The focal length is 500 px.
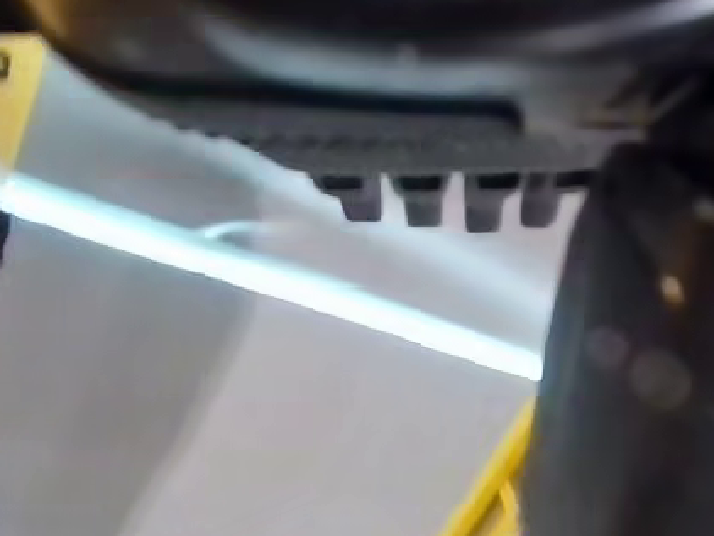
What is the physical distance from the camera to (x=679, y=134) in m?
0.047

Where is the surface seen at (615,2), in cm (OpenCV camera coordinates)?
(2.3, -2.4, 4.3)

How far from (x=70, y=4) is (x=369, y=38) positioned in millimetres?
28

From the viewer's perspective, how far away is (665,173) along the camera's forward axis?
0.045m

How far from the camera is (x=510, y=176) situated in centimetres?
8.4

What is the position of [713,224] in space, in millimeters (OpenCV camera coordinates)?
(31, -4, 40)

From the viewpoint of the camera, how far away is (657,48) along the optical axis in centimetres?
4.4

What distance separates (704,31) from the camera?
0.139 ft

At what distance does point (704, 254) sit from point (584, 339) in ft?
0.050

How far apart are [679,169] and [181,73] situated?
51 millimetres

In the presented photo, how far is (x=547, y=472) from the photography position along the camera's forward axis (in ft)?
0.185

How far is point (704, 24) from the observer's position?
0.138ft

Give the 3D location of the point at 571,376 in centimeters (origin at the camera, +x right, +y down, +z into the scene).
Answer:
(2.4, 1.2, 5.3)

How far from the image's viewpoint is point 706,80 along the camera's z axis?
4.5 cm

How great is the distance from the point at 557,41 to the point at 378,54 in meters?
0.017

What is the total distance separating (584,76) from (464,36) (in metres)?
0.013

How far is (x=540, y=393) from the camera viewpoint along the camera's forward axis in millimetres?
59

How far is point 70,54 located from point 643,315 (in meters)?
0.063
